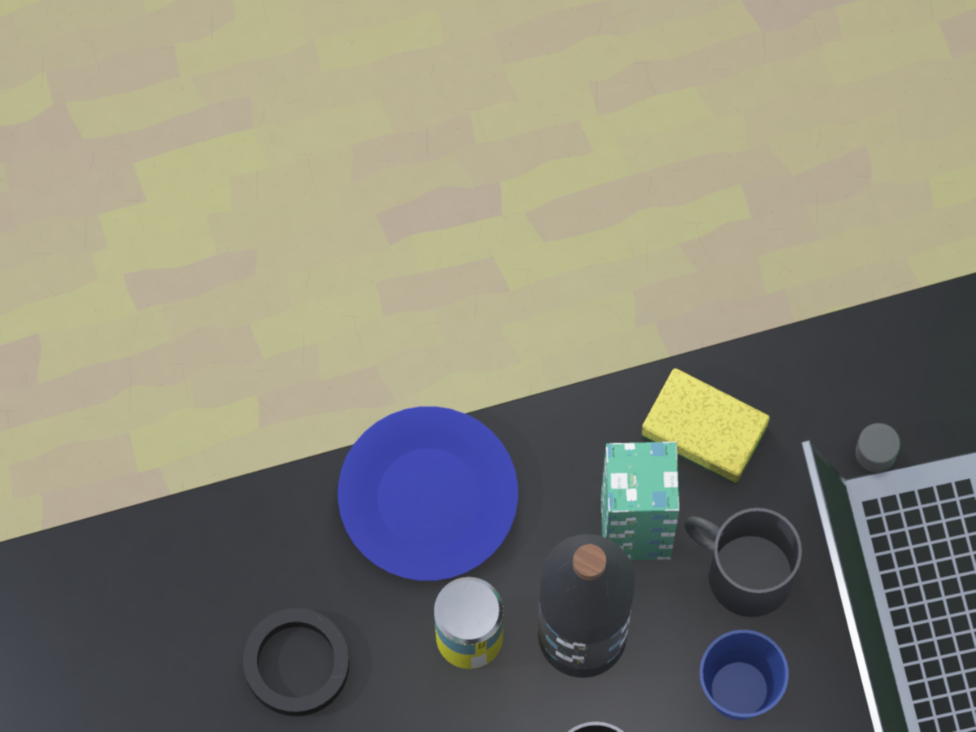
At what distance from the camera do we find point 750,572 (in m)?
3.793

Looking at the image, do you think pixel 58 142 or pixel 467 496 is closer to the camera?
pixel 467 496

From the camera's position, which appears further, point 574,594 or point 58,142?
point 58,142

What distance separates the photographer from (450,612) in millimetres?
3661

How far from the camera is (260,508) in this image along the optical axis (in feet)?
12.523

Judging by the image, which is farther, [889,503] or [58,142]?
[58,142]

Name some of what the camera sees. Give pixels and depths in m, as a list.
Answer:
- plate (428,493): 3.817 m
- box (641,498): 3.614 m

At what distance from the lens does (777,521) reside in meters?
3.723

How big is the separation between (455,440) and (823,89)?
1258 mm

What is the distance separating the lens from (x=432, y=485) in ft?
12.529

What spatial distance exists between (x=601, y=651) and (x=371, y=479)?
0.315m

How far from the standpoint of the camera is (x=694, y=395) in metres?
3.812

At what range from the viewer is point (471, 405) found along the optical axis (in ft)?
15.735

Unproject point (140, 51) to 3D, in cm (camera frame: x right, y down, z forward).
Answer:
(-44.8, -40.5, 493.2)

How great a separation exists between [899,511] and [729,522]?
0.659 feet

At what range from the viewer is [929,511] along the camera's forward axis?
3.801 m

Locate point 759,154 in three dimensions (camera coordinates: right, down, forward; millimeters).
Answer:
(346, -271, 4889)

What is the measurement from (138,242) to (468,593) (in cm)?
131.9
